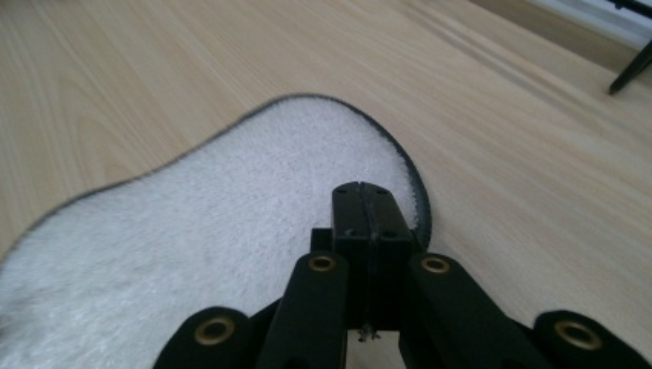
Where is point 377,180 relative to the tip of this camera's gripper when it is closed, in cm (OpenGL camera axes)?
(1.1, 0.8, -1.6)

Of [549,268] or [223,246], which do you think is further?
[223,246]

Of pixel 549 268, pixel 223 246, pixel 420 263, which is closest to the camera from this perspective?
pixel 420 263

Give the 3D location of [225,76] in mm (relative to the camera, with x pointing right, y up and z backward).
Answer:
(-55, 59, -183)

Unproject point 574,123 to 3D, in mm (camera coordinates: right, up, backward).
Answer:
(105, 26, -140)

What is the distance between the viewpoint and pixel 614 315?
0.108 metres

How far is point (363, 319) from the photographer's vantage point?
0.252ft

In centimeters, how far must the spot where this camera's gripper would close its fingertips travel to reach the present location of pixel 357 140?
4.6

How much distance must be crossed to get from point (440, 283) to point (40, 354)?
0.153m

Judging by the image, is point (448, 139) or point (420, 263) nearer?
point (420, 263)

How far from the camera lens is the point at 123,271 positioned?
0.455ft

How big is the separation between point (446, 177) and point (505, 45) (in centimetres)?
8.2

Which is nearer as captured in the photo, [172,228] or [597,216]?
[597,216]

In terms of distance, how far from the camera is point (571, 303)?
11.1 centimetres

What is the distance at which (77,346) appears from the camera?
127 millimetres

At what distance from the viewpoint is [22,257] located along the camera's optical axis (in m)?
0.148

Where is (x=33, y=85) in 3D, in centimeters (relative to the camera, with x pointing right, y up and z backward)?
(-18.0, 6.1, -20.4)

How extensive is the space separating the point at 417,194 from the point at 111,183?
14.3 cm

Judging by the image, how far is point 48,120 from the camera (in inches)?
7.38

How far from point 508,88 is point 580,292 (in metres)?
0.091

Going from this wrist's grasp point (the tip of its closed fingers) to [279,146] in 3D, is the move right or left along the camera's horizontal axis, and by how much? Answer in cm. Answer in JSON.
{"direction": "left", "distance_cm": 3.0}

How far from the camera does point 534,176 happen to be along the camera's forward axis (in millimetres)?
132

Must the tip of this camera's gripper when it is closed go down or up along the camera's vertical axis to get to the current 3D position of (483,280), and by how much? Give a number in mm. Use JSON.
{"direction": "down", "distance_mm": 28}

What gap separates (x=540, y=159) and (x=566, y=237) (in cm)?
3.3

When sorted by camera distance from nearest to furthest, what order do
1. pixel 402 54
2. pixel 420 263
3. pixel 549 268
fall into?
pixel 420 263 → pixel 549 268 → pixel 402 54

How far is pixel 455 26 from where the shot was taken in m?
0.175

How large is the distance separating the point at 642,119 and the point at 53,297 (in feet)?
0.834
